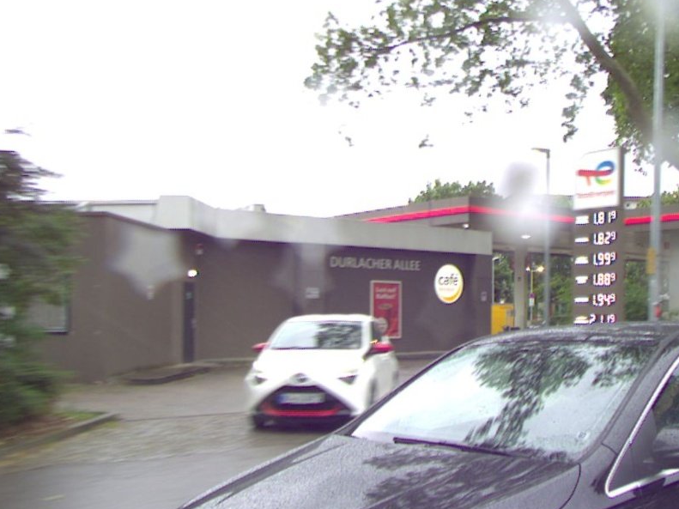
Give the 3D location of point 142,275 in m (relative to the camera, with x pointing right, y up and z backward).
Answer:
(-4.38, -0.48, -19.41)

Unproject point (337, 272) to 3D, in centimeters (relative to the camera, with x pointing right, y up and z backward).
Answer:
(-2, -57, -2680)

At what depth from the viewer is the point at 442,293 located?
29.4 m

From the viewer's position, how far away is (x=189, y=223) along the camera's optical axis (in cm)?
2121

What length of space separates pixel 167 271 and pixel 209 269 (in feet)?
10.8

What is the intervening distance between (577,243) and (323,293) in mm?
11626

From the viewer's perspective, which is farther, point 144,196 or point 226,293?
point 226,293

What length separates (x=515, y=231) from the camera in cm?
3651

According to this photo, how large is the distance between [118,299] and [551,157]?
31.6 ft

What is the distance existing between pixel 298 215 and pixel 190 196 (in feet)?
16.1

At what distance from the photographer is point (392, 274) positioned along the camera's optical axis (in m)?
28.1

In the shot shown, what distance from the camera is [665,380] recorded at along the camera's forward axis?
10.9ft

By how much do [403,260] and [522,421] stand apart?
77.6 ft

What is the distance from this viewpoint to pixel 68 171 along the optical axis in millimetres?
8846

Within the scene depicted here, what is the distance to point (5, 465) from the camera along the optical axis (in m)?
8.07

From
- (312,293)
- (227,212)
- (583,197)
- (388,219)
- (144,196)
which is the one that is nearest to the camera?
(583,197)

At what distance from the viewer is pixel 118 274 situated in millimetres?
18021

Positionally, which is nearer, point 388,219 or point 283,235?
point 283,235

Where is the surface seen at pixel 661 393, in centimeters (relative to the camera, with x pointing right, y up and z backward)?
(128, -53, -329)

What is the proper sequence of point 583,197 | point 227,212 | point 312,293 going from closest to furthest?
1. point 583,197
2. point 227,212
3. point 312,293

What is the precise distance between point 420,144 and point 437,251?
9.66 meters

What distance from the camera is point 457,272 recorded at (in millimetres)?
29738

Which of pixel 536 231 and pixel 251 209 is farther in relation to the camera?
pixel 536 231
